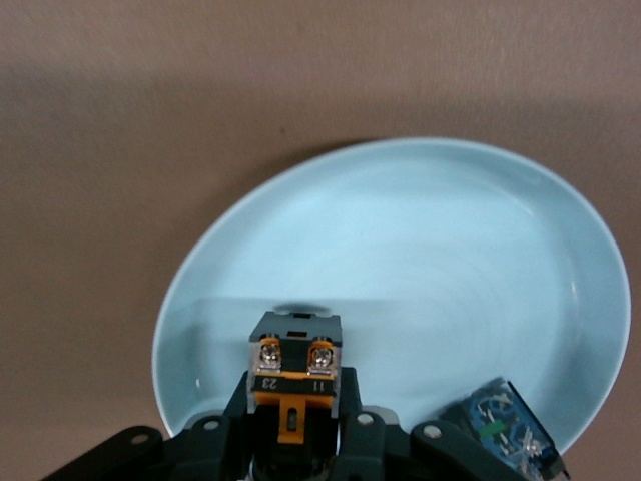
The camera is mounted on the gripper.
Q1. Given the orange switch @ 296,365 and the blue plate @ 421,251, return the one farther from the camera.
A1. The blue plate, by depth.

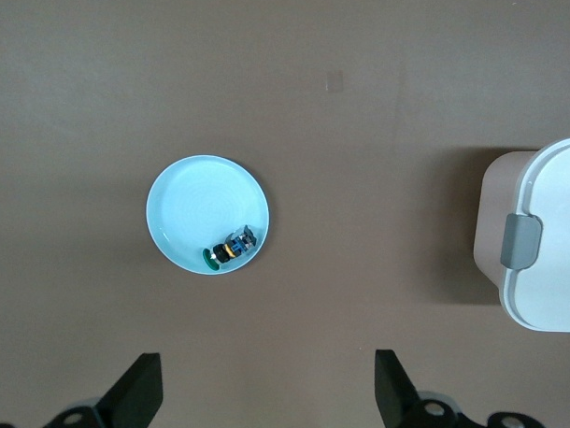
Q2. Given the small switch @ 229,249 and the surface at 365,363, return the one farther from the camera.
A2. The surface at 365,363, by depth.

